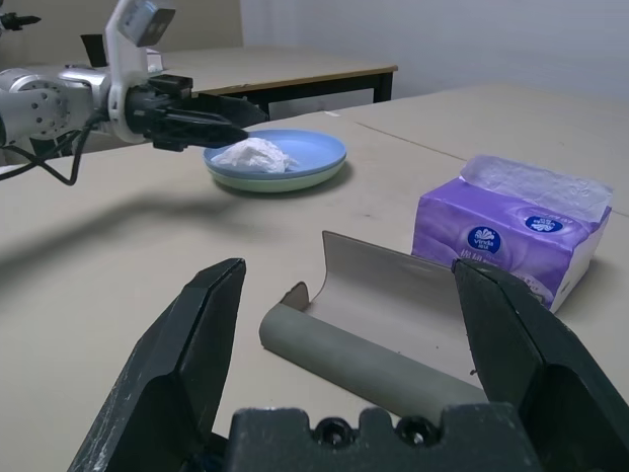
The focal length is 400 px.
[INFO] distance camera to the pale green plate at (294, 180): 470 mm.
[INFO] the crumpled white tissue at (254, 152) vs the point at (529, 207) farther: The crumpled white tissue at (254, 152).
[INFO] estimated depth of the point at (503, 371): 92 mm.
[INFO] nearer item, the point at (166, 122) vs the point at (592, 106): The point at (166, 122).
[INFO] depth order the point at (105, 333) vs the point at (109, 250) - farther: The point at (109, 250).
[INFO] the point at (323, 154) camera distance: 571 mm.
